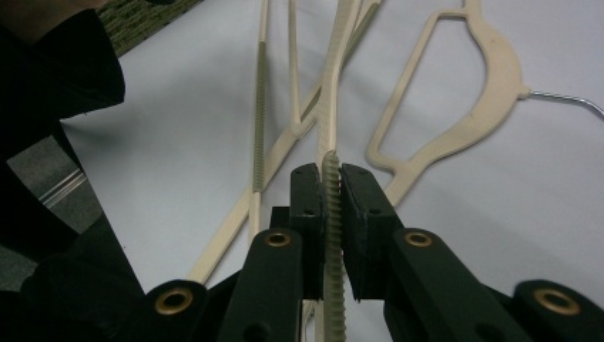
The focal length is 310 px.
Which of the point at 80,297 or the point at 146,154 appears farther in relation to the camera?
the point at 80,297

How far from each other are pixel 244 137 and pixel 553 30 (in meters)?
0.224

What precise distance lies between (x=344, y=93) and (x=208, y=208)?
4.85 inches

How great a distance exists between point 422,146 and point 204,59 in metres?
0.218

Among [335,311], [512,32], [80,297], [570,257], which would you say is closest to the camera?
[335,311]

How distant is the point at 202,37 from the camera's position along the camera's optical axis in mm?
317

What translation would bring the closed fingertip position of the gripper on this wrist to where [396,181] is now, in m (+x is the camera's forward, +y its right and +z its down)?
(0.060, 0.044, 0.000)

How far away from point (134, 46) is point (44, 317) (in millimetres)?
281

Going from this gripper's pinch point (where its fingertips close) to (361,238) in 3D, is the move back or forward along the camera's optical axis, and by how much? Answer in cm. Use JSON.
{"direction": "back", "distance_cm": 3.5}

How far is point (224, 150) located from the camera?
221mm

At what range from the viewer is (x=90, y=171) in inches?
9.57

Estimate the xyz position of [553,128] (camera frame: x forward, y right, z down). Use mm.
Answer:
(169, 139, -23)

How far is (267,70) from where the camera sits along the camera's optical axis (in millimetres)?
260

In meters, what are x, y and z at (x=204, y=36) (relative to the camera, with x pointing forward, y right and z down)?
(0.317, -0.100, -0.138)

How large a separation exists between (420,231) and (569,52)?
0.682ft

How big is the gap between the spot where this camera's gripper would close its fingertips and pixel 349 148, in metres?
0.089

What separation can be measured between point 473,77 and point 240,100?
0.168 m

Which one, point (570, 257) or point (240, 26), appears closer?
point (570, 257)

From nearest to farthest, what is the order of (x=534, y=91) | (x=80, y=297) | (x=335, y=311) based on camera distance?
(x=335, y=311), (x=534, y=91), (x=80, y=297)

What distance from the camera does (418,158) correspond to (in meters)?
0.178

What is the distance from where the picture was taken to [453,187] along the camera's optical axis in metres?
0.165

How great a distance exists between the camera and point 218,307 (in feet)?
0.204

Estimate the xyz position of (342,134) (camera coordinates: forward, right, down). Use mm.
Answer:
(203, 27, -24)

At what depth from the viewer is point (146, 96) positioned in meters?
0.284

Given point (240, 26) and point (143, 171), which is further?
point (240, 26)

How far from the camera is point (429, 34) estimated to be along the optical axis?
9.18 inches

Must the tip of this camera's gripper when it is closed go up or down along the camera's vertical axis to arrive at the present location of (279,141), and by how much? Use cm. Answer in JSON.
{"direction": "up", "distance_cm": 2.6}
